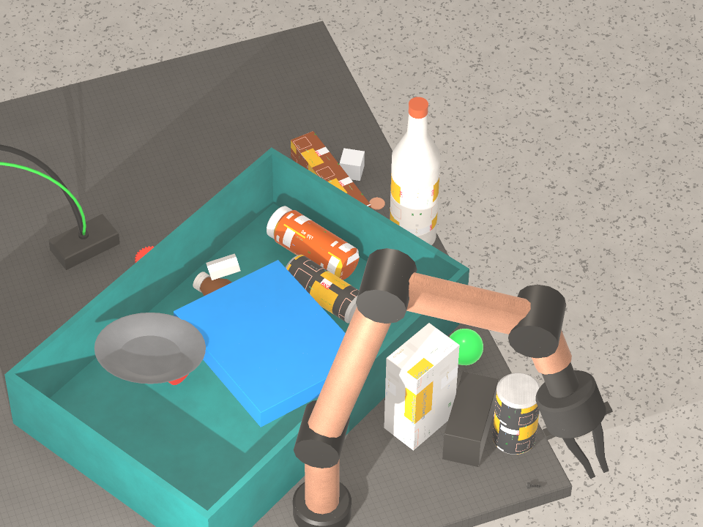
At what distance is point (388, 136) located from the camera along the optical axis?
5054mm

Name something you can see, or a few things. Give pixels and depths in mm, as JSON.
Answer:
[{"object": "plate", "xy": [149, 348], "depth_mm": 3366}, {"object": "jar", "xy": [313, 241], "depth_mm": 3549}]

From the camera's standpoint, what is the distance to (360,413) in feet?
11.087

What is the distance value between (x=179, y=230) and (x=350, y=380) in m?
0.595

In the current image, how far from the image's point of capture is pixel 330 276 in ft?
11.510

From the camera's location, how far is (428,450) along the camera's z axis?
11.018 feet

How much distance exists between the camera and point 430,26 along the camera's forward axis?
5.289 metres

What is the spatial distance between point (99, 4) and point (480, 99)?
947mm

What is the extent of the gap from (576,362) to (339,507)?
4.847 feet

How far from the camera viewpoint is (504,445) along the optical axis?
131.47 inches

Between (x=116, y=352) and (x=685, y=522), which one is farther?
(x=685, y=522)

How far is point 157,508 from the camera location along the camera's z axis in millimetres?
3222

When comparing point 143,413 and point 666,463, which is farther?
point 666,463

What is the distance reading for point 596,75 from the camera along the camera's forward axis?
5188 millimetres

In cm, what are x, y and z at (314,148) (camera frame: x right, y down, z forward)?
(-6.1, -19.1, 370.6)

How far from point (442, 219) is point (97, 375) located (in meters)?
1.589

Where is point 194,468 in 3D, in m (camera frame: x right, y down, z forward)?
(-0.233, 0.304, 3.330)
